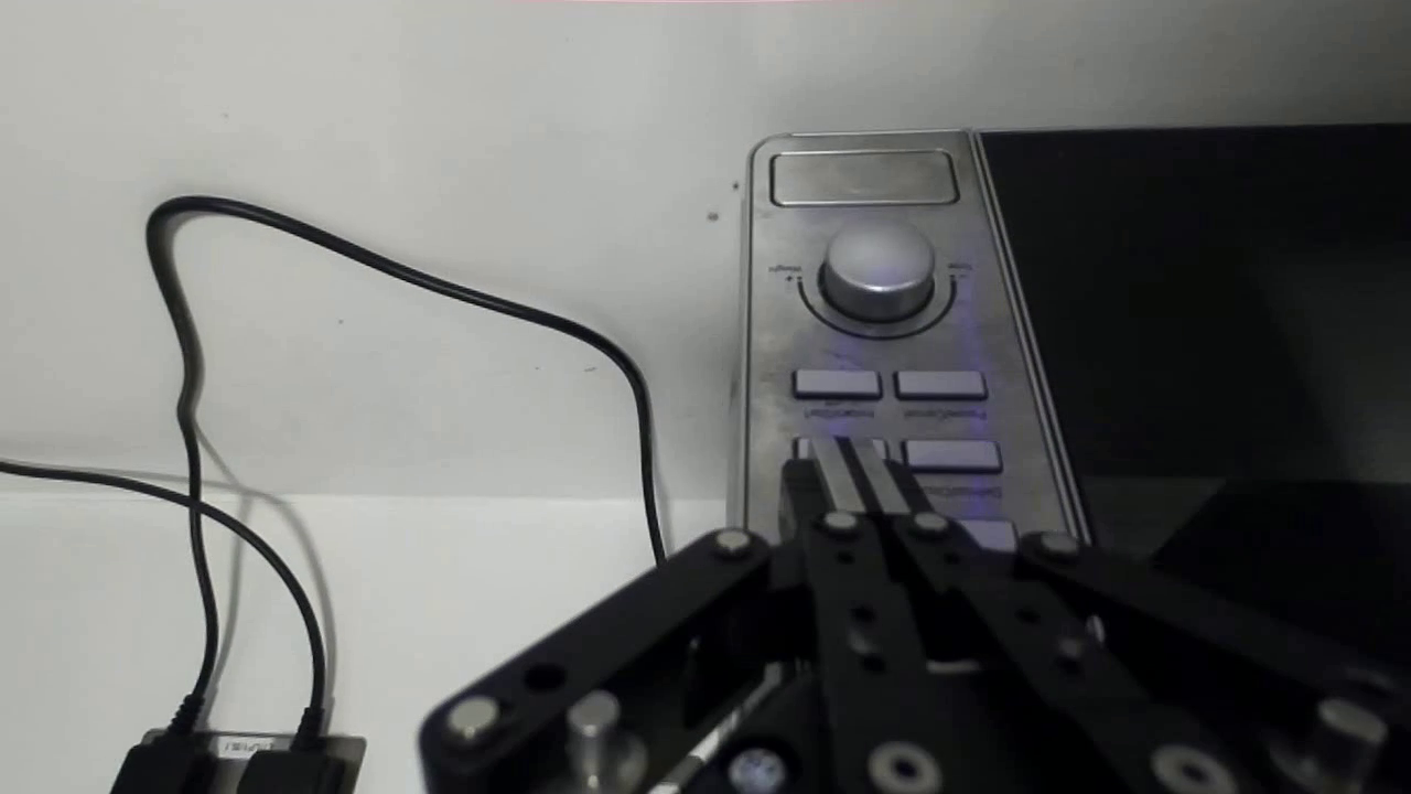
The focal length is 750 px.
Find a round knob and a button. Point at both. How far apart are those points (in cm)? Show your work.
Round knob: pixel (879, 266), depth ≈ 21.1 cm
Button: pixel (820, 384), depth ≈ 20.0 cm
Offset across the image ≈ 3.8 cm
Depth offset = 21.1 - 20.0 = 1.1 cm
Distance = sqrt(offset across the image^2 + depth offset^2) = sqrt(3.8^2 + 1.1^2) = 4.0 cm
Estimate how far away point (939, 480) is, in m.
0.18
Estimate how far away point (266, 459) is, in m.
0.51
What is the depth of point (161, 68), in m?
0.28
